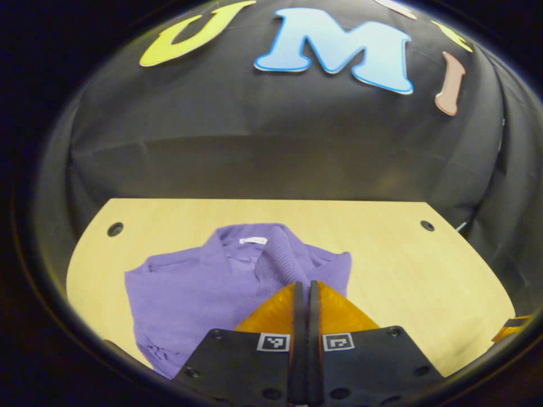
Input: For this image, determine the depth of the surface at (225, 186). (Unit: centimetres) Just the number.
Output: 49.8
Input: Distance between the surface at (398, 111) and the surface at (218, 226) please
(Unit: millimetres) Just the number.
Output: 594
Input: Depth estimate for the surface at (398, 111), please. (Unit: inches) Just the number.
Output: 13.8
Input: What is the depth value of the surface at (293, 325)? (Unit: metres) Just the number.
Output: 0.077
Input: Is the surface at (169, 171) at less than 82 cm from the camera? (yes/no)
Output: Yes.
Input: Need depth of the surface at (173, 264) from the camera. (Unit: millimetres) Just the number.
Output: 284
